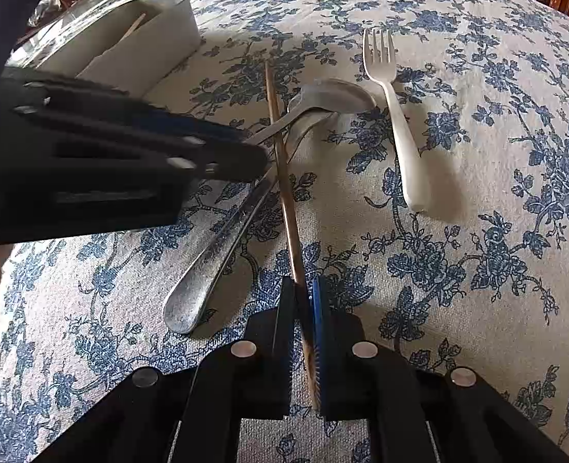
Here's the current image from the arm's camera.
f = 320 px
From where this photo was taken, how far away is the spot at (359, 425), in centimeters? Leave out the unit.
10.3
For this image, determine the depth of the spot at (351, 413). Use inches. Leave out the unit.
2.7
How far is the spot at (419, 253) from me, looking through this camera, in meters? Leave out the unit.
0.133
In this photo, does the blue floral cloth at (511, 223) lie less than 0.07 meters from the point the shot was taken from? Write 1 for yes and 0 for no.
0
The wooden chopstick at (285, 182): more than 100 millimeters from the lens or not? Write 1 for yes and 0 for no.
1
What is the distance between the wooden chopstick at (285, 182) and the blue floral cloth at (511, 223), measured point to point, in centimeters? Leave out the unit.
12.0
